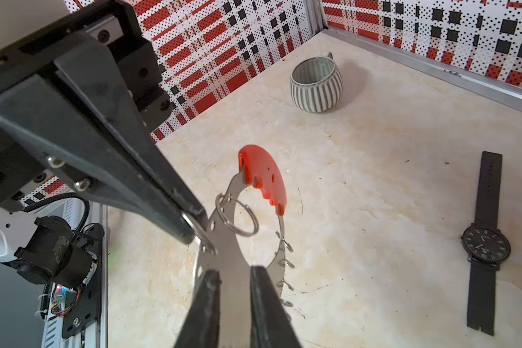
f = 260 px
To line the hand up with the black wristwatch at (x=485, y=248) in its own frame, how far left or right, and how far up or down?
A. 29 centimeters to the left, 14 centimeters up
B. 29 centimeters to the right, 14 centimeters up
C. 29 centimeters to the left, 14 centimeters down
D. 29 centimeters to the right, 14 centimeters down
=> D
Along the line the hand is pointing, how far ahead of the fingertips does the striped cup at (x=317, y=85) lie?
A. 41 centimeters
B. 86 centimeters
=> A
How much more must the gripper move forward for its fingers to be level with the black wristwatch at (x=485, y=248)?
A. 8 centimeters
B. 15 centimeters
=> B
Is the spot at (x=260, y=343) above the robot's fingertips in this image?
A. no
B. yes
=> A
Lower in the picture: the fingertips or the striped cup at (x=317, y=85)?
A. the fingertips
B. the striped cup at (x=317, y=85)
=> A
